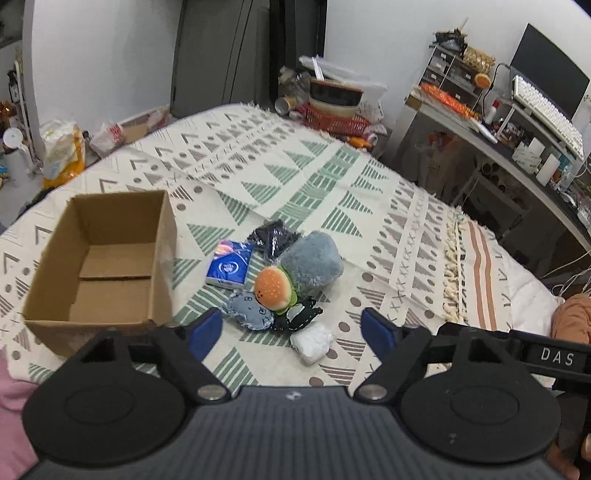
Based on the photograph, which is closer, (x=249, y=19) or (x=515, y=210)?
(x=515, y=210)

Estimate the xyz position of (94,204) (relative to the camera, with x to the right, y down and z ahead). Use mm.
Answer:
(-272, -57, 302)

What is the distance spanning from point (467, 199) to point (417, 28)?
0.752m

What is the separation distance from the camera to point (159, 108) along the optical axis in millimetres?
1397

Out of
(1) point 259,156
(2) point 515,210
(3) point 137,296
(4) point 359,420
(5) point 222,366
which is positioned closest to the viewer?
(4) point 359,420

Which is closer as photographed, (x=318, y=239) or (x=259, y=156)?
(x=318, y=239)

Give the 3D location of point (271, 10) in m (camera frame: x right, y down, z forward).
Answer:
(-0.069, -0.775, 0.655)

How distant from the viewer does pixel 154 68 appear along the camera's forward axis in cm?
121.2

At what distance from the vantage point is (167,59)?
1.243 m

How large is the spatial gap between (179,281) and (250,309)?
0.357 ft

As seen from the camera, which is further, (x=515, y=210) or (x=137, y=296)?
(x=515, y=210)

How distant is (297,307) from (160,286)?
0.160 m

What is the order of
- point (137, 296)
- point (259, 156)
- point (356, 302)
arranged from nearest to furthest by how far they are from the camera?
1. point (137, 296)
2. point (356, 302)
3. point (259, 156)

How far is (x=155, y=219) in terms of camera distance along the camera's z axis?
1.139ft

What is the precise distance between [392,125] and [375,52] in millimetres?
327

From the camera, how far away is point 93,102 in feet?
3.231

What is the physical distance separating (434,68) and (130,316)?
41.75 inches

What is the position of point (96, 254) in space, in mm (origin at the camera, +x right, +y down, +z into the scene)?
(-293, 13, 336)

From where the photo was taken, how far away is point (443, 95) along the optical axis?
0.697m

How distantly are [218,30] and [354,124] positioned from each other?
101.6 centimetres

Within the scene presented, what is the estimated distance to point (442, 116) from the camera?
0.566 metres

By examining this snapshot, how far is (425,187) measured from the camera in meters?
0.945

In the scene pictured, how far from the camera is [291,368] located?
0.976 feet
